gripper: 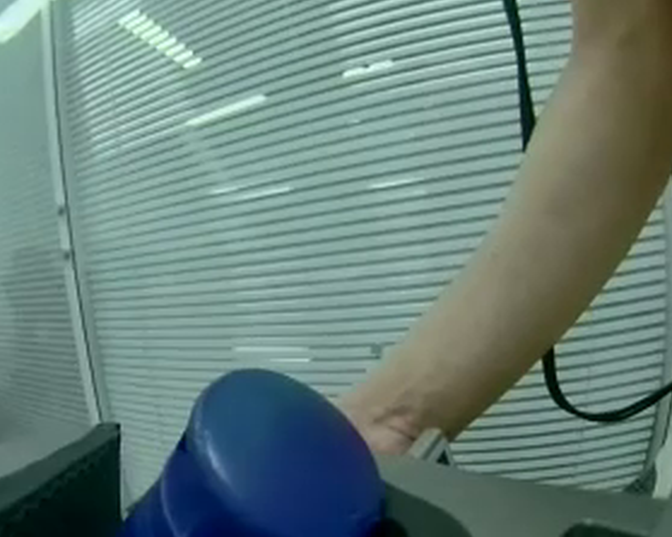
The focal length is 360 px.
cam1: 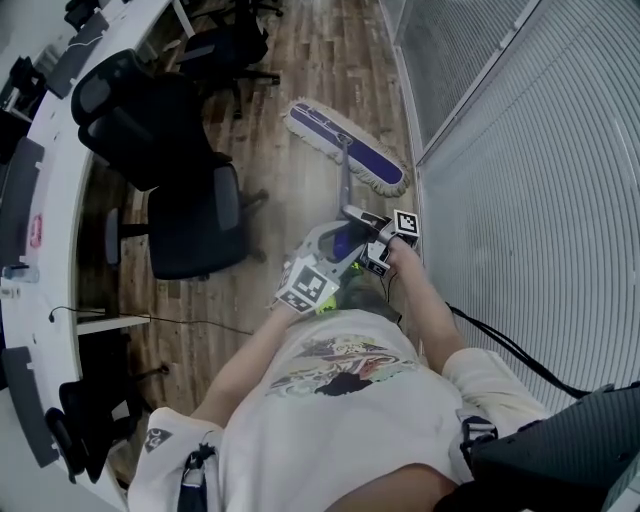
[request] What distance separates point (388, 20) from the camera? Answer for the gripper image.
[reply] 58.4 cm
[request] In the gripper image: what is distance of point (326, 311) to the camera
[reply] 65.7 cm
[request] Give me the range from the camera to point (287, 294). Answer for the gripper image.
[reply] 66.3 cm
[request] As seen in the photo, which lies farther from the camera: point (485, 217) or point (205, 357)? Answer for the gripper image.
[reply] Point (205, 357)
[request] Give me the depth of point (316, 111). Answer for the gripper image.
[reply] 61.9 cm
